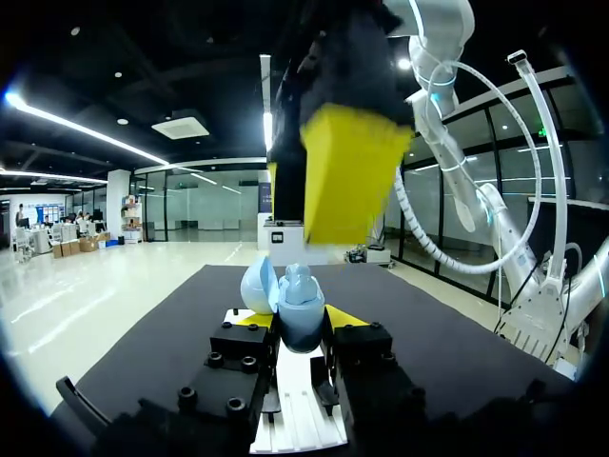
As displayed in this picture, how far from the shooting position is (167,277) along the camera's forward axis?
214.5 centimetres

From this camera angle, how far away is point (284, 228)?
102.48 inches

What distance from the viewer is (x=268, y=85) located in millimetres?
1920

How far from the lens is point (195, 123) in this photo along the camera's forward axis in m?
2.665

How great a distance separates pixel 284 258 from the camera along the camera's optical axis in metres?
2.608

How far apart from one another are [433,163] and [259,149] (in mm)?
3961

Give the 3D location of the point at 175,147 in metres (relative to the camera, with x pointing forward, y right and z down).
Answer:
(3.754, -3.175, -2.040)

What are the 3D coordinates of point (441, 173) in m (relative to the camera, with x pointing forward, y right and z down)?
(2.388, 1.968, -0.854)

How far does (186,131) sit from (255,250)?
107.12 inches

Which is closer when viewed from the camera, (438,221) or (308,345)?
(308,345)

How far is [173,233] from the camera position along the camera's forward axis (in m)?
4.514

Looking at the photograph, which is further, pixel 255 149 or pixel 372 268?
pixel 255 149

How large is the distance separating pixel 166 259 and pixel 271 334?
3.844 m

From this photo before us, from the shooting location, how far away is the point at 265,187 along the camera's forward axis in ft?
14.393

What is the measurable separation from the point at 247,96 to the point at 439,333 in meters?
3.374

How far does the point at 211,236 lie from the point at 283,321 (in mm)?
5141

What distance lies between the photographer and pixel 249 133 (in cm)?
376.2

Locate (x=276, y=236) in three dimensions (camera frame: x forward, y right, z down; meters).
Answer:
(2.589, -0.402, 0.062)

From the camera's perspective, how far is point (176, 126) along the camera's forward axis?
254.8 cm

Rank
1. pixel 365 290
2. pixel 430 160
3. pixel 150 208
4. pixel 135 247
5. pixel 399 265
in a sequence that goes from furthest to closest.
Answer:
pixel 150 208, pixel 135 247, pixel 399 265, pixel 430 160, pixel 365 290

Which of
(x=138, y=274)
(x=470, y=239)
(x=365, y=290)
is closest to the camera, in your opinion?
(x=365, y=290)

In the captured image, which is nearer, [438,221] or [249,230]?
[438,221]

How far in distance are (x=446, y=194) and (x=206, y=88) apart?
3761 mm
